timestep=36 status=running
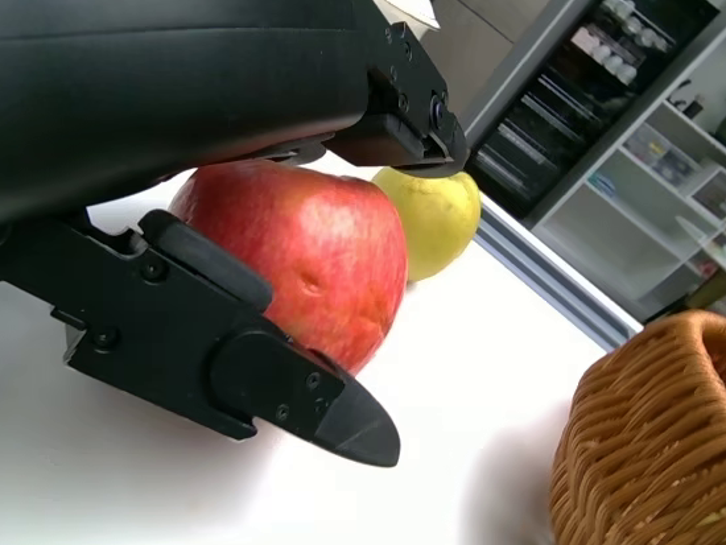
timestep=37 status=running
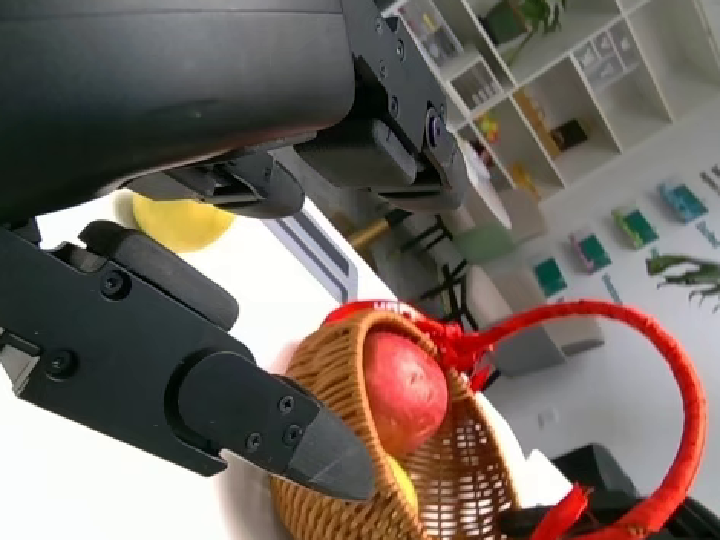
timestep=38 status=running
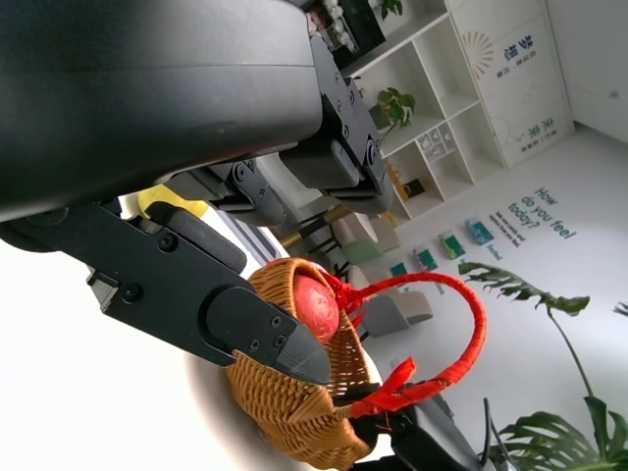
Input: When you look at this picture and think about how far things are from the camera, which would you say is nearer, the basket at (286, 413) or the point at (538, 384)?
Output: The basket at (286, 413).
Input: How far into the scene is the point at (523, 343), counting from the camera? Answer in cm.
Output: 271.6 centimeters.
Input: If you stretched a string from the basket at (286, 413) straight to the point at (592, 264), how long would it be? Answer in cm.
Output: 326.6 centimeters.
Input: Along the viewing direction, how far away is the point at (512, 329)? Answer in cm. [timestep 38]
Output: 282.5 centimeters.
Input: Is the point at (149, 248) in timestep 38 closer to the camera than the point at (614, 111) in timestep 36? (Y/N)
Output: Y.
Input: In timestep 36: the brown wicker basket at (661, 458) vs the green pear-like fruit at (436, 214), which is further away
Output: The green pear-like fruit.
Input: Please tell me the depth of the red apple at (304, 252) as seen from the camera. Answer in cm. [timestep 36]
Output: 12.1 centimeters.
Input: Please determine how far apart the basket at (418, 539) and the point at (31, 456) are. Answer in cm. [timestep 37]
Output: 16.1 centimeters.
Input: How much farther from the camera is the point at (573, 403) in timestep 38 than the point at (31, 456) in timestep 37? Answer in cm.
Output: 210.4 centimeters.
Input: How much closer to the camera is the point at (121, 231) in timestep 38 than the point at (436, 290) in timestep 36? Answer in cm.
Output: 21.0 centimeters.
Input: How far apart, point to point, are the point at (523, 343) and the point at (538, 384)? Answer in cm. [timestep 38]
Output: 29.7 centimeters.
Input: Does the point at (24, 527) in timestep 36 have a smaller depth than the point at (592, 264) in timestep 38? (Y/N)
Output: Y.
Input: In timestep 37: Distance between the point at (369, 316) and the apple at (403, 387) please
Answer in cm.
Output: 4.3 centimeters.
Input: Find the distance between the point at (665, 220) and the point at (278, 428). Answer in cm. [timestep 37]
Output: 377.6 centimeters.
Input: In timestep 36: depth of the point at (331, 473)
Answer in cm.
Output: 15.8 centimeters.
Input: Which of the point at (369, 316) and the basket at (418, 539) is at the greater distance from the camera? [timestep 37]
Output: The point at (369, 316).
